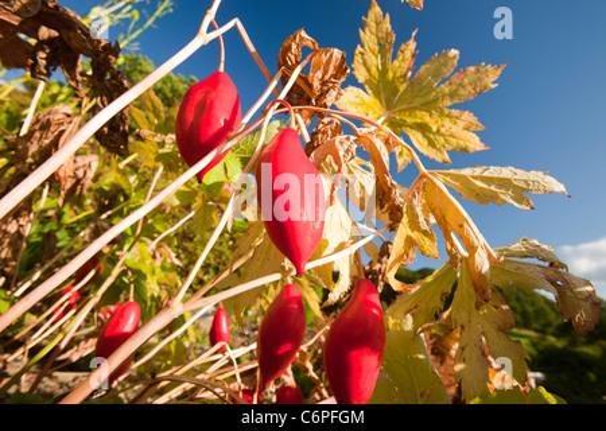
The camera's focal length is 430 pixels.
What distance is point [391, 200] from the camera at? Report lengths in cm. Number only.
22
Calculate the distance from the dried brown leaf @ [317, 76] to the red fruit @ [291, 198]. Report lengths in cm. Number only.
9
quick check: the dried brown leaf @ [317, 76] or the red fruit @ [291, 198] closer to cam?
red fruit
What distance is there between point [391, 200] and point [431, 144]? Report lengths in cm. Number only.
12
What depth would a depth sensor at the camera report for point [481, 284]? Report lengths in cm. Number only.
22
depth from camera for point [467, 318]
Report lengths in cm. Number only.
28
